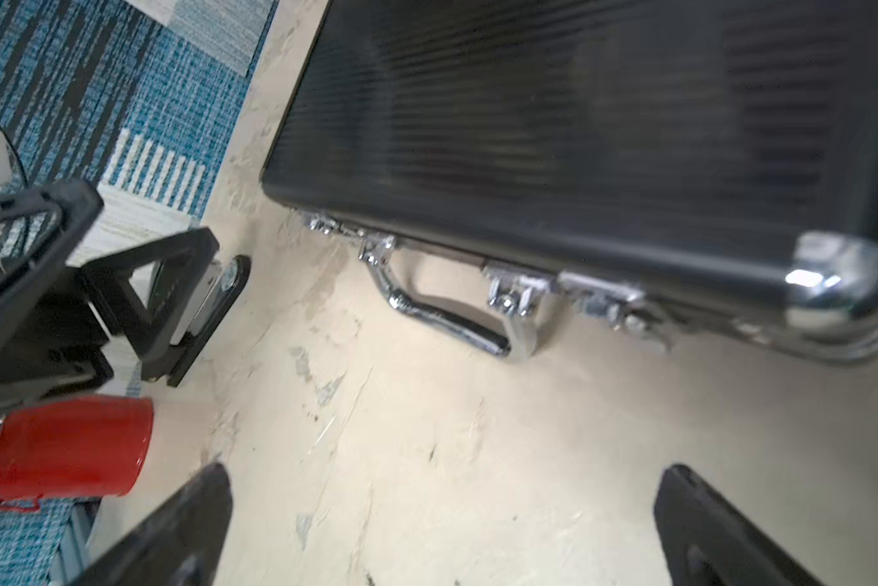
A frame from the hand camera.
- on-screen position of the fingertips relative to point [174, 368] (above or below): below
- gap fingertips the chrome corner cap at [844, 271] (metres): 0.089
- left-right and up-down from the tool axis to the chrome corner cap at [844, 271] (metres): 0.075 to the right; 0.047 up
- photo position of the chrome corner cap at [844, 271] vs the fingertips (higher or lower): higher
